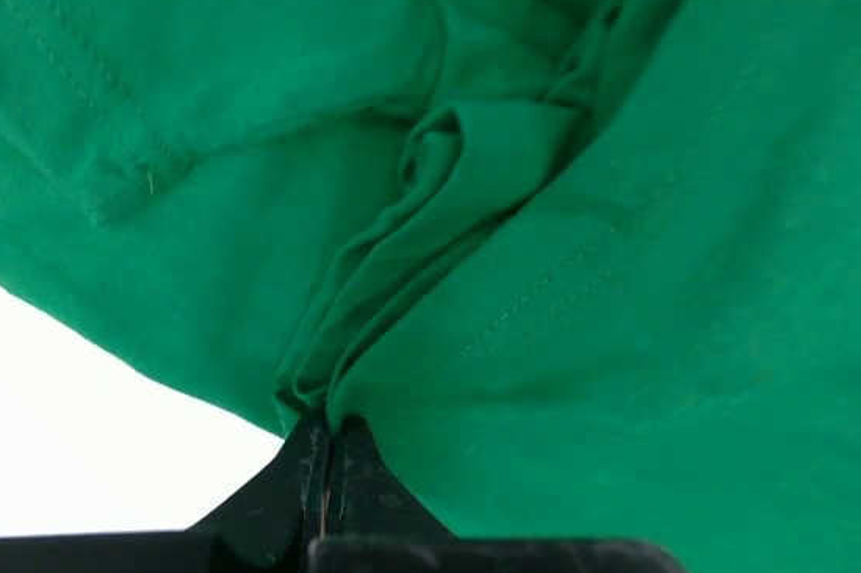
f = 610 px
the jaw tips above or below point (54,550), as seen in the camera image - above
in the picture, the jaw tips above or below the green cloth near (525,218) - below
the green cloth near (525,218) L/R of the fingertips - right
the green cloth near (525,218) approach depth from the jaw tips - 0.9 centimetres
